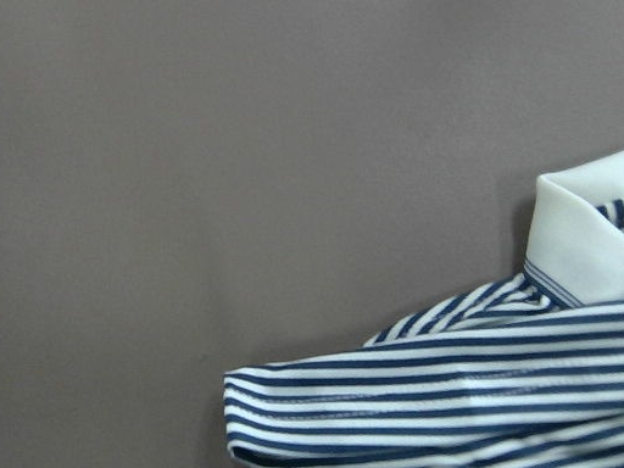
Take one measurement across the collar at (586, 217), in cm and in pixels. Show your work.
True size ~ 6.1 cm
Edges: (586, 163), (586, 304)
Size in the image = 304 - 163 = 141 px
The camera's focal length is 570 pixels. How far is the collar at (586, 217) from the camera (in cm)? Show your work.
Depth = focal length * true size / size in the image = 570 * 6.1 / 141 = 24.7 cm
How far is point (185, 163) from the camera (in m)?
0.25
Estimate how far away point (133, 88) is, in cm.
26.5
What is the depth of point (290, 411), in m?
0.21
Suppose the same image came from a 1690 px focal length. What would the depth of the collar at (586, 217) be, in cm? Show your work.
Depth = focal length * true size / size in the image = 1690 * 6.1 / 141 = 73.1 cm
